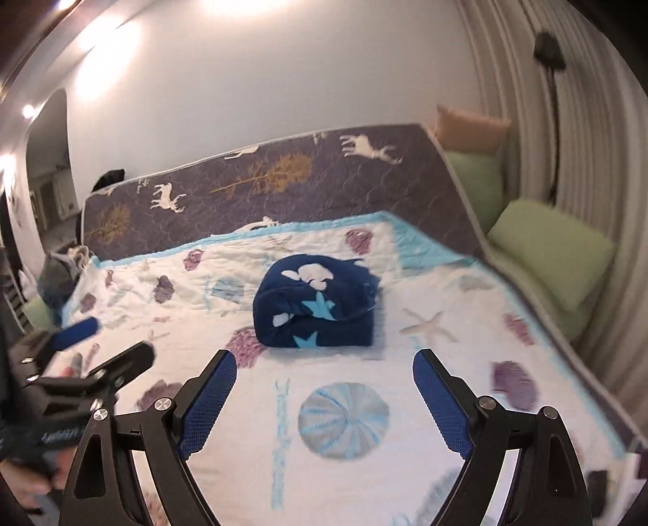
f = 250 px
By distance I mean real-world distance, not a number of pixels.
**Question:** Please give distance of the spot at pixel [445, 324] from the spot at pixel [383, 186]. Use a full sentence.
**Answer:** The spot at pixel [383, 186] lies at a distance from the spot at pixel [445, 324] of about 618 millimeters.

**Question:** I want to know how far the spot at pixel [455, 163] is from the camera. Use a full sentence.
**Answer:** The distance from the camera to the spot at pixel [455, 163] is 855 millimeters.

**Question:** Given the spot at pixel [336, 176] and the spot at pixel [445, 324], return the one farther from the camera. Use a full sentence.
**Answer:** Of the spot at pixel [336, 176] and the spot at pixel [445, 324], the more distant from the viewpoint is the spot at pixel [336, 176].

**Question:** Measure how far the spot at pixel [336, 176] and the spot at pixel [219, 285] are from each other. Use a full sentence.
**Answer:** Measured point to point, the spot at pixel [336, 176] and the spot at pixel [219, 285] are 578 millimeters apart.

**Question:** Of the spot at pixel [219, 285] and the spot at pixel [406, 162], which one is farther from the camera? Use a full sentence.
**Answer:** Comparing the spot at pixel [406, 162] with the spot at pixel [219, 285], the object at greater depth is the spot at pixel [406, 162].

